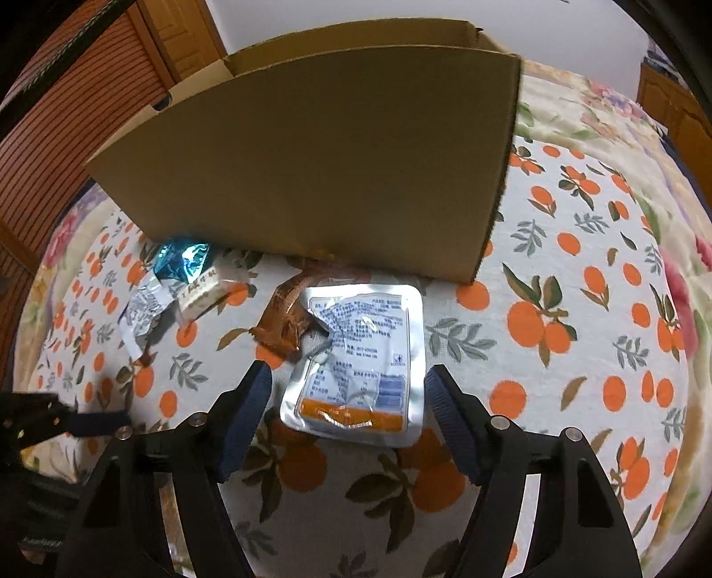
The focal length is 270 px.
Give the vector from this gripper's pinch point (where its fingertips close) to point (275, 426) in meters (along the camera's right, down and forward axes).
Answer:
(-0.040, 0.033, 0.001)

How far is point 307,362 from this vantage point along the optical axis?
13.1 cm

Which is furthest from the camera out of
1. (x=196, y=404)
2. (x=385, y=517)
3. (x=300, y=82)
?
(x=196, y=404)

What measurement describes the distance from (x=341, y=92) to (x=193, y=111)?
6.7 centimetres

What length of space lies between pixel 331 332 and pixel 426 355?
5.0 centimetres

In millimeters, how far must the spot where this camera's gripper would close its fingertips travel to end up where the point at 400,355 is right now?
25

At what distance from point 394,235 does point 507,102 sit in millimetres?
84

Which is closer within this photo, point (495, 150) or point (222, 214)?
point (495, 150)

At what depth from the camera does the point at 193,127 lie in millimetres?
92

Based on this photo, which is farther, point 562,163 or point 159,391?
point 562,163

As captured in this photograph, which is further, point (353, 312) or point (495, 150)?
point (353, 312)

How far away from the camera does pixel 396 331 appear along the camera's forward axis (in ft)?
0.45

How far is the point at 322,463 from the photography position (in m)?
0.12

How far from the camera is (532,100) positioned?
0.33m

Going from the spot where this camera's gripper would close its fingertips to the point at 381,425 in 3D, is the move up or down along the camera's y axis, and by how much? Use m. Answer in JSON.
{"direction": "down", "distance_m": 0.024}

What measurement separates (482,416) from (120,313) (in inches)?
11.63

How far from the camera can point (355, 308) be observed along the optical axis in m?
0.14

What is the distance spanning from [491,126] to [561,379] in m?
0.13

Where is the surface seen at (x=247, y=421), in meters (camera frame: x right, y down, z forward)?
(-0.037, 0.046, 0.087)

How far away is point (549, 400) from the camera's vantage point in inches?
4.20

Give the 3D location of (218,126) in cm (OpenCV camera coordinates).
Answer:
(-5.6, -7.2, 9.1)

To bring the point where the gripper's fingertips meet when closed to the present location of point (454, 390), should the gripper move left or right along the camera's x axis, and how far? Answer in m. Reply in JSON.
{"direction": "right", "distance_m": 0.038}

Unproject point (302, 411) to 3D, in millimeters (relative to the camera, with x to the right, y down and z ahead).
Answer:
(-22, 55, 120)

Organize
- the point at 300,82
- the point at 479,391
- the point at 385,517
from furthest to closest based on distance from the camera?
the point at 479,391 > the point at 385,517 > the point at 300,82

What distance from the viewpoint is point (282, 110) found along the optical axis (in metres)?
0.08

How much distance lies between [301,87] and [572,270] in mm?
187

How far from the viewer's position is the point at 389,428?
11.6 centimetres
